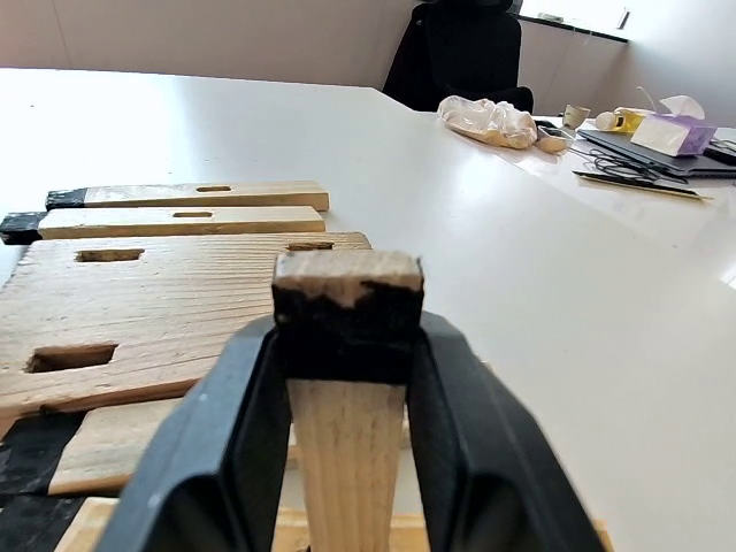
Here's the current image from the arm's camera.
Q: I'd like the distance from the camera to the spot at pixel (120, 116). I need it in metres.
A: 0.459 metres
Q: i need the depth for the spot at pixel (311, 428)
I need it in metres.
A: 0.092 metres
Q: Estimate the camera's range to the spot at pixel (506, 345). I need it in metres.
A: 0.228 metres
